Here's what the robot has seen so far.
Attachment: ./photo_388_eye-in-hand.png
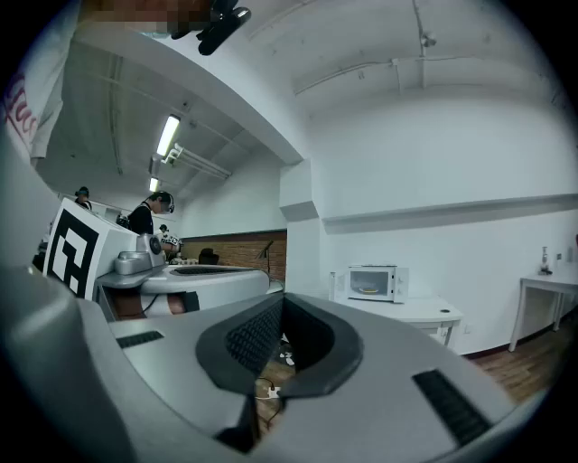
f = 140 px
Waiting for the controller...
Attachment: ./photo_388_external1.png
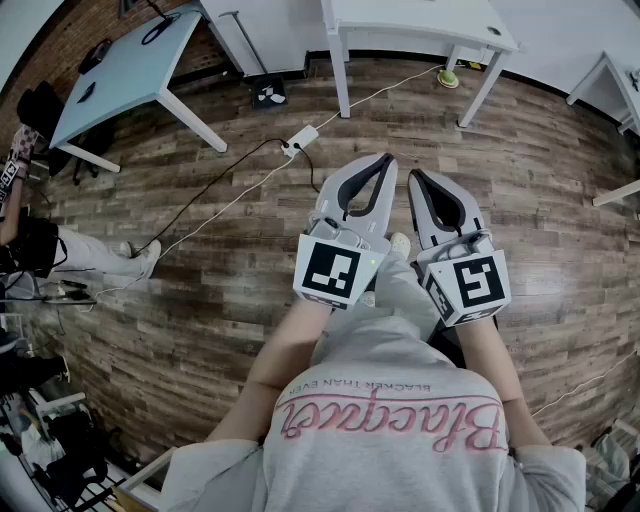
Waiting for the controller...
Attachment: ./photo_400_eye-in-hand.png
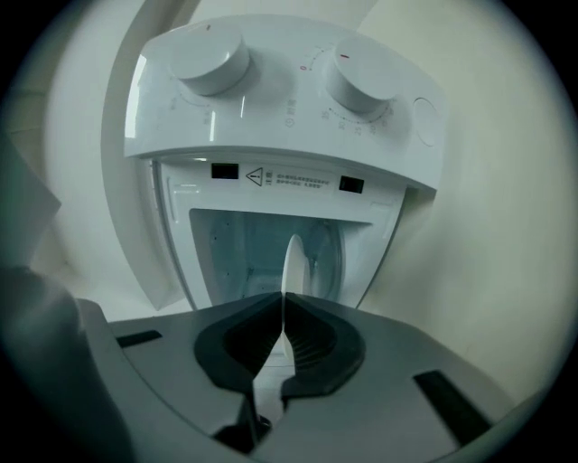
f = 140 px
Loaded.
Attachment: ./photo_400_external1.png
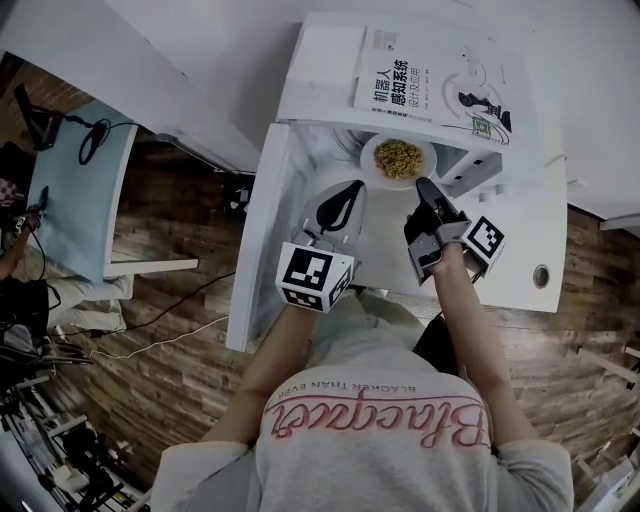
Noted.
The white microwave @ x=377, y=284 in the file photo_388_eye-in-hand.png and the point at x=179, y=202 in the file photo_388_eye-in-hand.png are 6.6 m apart.
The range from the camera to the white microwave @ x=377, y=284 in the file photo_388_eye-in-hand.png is 1.0 m.
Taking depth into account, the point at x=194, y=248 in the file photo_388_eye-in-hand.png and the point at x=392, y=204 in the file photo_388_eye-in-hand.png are 4.6 m apart.
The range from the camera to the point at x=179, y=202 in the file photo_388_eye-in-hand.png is 4.7 m.
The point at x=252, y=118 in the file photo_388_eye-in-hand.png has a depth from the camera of 1.0 m.
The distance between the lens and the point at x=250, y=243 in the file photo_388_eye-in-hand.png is 2.2 m.
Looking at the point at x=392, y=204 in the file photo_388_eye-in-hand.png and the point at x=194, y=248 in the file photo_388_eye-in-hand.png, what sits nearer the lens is the point at x=392, y=204 in the file photo_388_eye-in-hand.png.
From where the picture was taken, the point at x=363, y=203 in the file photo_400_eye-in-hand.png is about 0.1 m away.
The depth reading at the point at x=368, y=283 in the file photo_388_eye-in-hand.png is 1.1 m.
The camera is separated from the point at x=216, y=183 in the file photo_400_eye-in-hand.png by 0.1 m.
